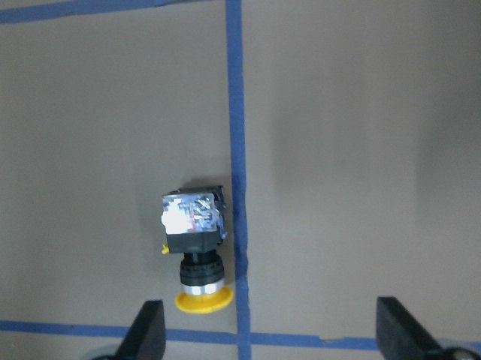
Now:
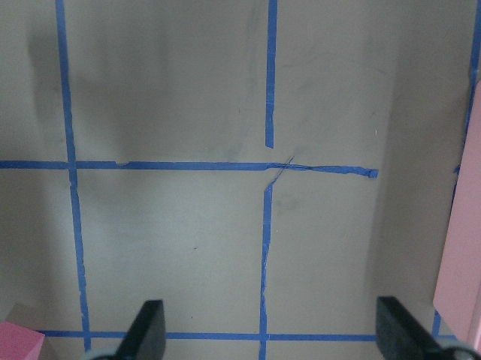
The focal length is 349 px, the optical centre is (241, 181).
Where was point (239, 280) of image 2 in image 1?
out of view
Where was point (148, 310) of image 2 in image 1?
on the gripper
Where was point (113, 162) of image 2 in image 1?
[318, 339]
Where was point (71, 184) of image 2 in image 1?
out of view
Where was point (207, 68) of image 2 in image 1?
out of view
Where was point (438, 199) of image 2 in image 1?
out of view
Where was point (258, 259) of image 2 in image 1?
out of view
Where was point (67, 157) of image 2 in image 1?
[238, 329]
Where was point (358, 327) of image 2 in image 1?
out of view
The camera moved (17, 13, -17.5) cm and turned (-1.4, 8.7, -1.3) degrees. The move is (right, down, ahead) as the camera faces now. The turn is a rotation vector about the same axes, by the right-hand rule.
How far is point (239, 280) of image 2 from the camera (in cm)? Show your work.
Same point in image 1: out of view, so can't triangulate
Depth by eye ≈ 46.0 cm
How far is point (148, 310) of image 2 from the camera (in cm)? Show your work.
Same point in image 1: it moves with the camera, so can't triangulate
Depth by eye ≈ 13.4 cm
